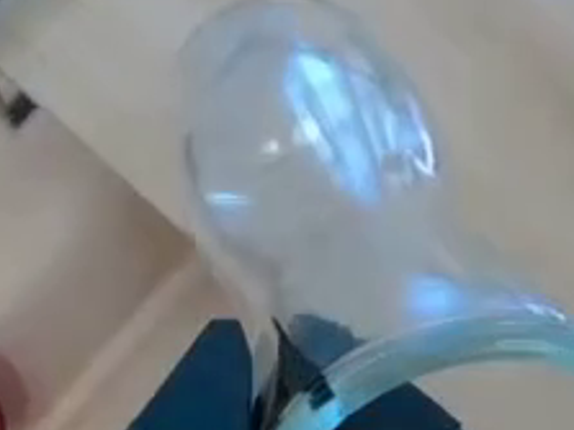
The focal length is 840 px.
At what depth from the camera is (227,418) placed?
0.08 m

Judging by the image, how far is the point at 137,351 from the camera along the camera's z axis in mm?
408

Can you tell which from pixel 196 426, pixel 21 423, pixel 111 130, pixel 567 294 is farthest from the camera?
pixel 21 423

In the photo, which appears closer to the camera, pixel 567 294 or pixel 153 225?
pixel 567 294

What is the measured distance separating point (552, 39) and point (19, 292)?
10.28 inches

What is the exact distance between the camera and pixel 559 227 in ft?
1.00

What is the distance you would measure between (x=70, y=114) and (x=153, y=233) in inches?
6.04

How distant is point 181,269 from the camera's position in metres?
0.42

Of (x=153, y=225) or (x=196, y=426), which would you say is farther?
(x=153, y=225)

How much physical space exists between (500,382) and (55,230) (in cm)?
22.1

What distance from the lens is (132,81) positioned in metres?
0.27

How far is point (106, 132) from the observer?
0.884 ft

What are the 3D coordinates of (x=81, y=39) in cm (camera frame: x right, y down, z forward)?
(-6.9, -5.8, 27.0)

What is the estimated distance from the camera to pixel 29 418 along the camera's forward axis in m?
0.39

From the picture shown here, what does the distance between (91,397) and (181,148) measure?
179 millimetres

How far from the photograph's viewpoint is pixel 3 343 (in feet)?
1.29

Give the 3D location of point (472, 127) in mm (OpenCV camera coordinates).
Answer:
(63, -30, 300)

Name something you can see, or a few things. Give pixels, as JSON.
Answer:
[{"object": "clear vase", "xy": [310, 160]}]
